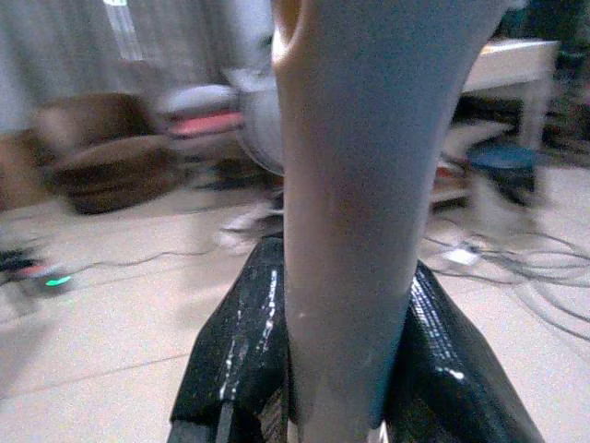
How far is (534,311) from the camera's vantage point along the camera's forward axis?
41.73 inches

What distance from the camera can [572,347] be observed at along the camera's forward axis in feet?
3.111

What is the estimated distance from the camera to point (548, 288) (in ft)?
3.694

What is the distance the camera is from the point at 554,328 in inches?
39.49

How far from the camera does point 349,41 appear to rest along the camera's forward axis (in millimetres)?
56

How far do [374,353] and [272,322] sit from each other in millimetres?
17

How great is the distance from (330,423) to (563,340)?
1.160 meters

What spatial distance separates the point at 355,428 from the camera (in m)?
0.070

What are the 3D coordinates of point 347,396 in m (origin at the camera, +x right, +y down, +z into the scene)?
(0.008, 0.029, 0.064)

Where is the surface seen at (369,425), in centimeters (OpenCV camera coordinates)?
(1.3, 3.8, 7.1)

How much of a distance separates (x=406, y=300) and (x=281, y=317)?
2.0cm

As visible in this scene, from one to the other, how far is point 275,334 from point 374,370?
0.018 m

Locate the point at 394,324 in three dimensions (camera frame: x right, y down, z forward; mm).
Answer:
(15, 16, 58)

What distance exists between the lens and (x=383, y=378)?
6.4 cm

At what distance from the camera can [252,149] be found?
1153 millimetres

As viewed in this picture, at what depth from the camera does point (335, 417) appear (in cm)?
6.7
